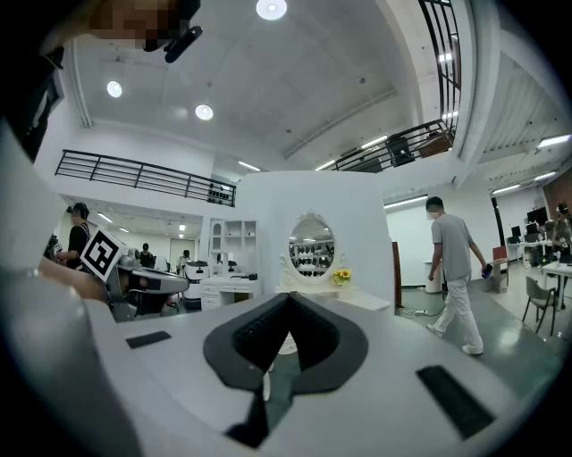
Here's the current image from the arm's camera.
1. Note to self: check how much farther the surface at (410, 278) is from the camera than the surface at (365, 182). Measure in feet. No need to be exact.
4 feet
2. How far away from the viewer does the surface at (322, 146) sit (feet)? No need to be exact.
17 feet
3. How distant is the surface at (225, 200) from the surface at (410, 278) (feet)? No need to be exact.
20 feet
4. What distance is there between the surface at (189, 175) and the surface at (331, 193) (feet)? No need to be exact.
14 feet
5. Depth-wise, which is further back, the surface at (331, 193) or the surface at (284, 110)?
the surface at (284, 110)
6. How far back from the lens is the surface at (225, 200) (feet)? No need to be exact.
14 feet
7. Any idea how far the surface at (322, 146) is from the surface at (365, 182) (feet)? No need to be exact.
16 feet
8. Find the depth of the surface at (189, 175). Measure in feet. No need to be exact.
11 feet
